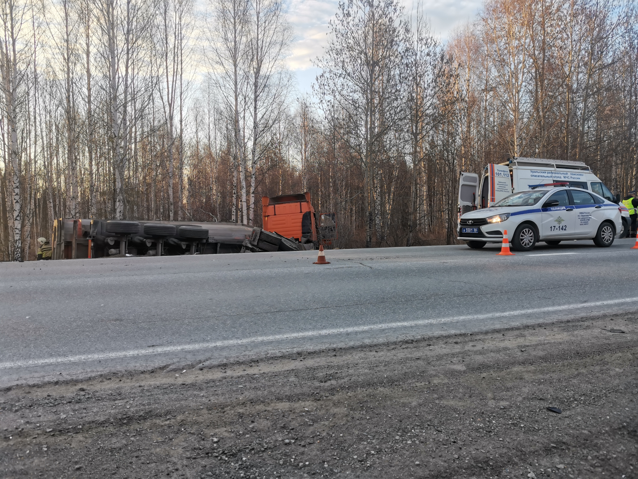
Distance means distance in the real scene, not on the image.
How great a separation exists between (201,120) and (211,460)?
40982 mm

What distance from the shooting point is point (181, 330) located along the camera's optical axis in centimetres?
396

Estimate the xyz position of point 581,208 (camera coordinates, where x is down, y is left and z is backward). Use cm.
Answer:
(-87, -744, -1135)

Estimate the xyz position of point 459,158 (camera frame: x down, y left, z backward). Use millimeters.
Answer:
(-5363, -9359, -26656)

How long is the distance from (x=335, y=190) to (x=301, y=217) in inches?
610

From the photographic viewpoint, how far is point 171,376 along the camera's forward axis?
287 cm

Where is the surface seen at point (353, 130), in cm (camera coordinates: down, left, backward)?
(-513, -162, -1880)

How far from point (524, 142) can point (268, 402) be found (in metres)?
24.0

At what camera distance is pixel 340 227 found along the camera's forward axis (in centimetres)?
1906

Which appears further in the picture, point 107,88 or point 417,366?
point 107,88

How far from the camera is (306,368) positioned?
118 inches

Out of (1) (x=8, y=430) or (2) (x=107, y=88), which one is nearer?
(1) (x=8, y=430)

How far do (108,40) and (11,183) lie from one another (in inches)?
598

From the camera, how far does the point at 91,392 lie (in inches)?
103

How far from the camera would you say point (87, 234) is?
38.1 feet

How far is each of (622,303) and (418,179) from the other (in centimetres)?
2225

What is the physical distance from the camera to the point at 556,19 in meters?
22.5

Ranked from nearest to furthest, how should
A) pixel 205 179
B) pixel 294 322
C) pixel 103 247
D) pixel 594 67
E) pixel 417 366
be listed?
pixel 417 366, pixel 294 322, pixel 103 247, pixel 594 67, pixel 205 179

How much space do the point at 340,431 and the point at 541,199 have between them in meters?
10.7

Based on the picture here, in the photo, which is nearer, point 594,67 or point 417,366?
point 417,366

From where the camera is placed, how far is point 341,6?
18047 mm

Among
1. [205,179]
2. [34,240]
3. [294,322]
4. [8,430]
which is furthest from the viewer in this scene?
[205,179]

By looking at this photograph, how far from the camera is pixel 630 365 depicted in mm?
3033
